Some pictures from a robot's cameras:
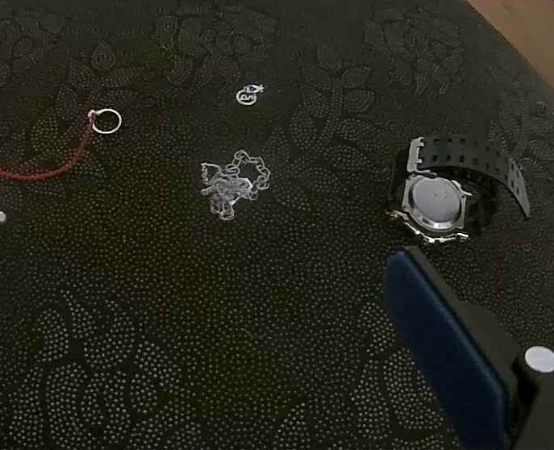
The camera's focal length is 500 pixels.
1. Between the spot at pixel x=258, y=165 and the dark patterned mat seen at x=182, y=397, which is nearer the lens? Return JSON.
{"answer": "dark patterned mat seen at x=182, y=397"}
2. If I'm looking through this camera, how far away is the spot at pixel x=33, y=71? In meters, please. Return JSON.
{"answer_m": 0.303}
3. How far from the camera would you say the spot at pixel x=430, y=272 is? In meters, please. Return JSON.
{"answer_m": 0.105}
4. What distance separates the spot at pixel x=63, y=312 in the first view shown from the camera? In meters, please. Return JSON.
{"answer_m": 0.232}
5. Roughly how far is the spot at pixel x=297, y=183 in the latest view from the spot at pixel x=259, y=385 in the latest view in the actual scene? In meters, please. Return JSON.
{"answer_m": 0.120}
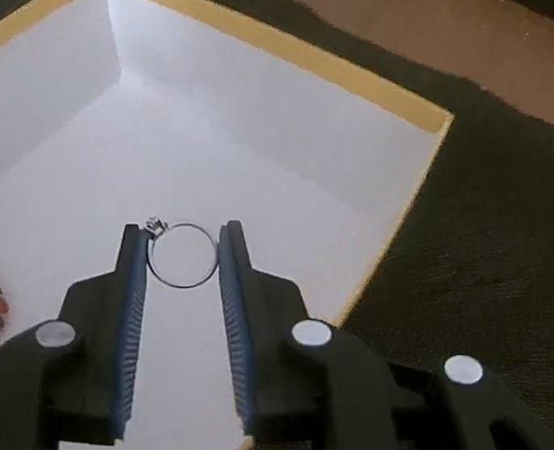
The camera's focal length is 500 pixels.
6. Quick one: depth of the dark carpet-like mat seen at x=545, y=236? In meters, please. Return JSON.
{"answer_m": 0.327}
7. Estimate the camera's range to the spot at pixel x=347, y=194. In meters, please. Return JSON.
{"answer_m": 0.302}
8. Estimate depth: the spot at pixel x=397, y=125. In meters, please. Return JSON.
{"answer_m": 0.238}
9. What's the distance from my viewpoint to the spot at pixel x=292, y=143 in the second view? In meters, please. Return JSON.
{"answer_m": 0.296}
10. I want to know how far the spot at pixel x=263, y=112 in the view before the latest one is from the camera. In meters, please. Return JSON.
{"answer_m": 0.314}
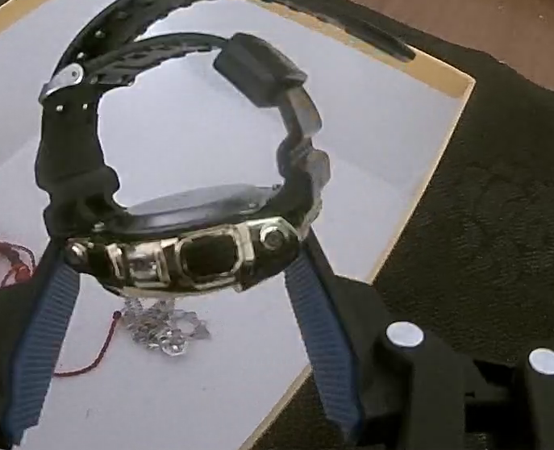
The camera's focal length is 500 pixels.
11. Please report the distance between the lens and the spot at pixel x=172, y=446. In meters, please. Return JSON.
{"answer_m": 0.228}
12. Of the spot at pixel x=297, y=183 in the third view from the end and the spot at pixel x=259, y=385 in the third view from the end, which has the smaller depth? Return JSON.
{"answer": "spot at pixel x=259, y=385 in the third view from the end"}
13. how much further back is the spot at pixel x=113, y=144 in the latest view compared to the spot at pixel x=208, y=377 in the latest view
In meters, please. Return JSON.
{"answer_m": 0.065}
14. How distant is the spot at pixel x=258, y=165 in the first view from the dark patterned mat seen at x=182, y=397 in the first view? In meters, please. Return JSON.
{"answer_m": 0.141}
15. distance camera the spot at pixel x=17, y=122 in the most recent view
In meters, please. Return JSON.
{"answer_m": 0.286}
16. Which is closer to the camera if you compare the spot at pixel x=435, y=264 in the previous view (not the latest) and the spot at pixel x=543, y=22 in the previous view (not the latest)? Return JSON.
{"answer": "spot at pixel x=435, y=264 in the previous view (not the latest)"}
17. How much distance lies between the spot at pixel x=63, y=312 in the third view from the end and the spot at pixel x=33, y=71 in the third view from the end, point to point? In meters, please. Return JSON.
{"answer_m": 0.180}
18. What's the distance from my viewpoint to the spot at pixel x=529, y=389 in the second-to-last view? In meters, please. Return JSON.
{"answer_m": 0.269}
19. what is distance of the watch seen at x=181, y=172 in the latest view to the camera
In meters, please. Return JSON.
{"answer_m": 0.305}
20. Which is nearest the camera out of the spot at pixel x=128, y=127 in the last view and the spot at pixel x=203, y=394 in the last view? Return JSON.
{"answer": "spot at pixel x=203, y=394 in the last view"}
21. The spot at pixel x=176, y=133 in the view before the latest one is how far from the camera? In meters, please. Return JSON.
{"answer_m": 0.334}
